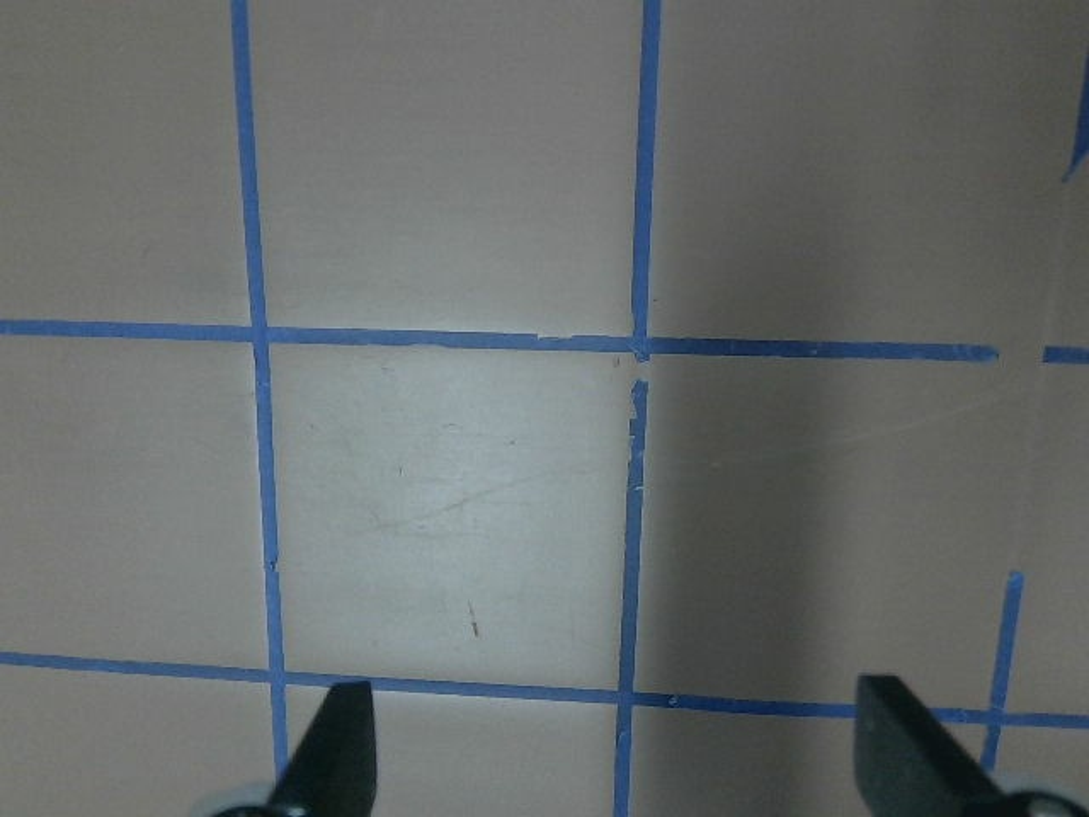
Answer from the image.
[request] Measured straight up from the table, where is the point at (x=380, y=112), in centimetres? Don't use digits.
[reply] zero centimetres
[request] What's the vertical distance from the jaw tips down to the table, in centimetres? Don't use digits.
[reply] thirty-three centimetres
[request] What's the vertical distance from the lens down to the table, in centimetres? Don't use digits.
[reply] forty-eight centimetres
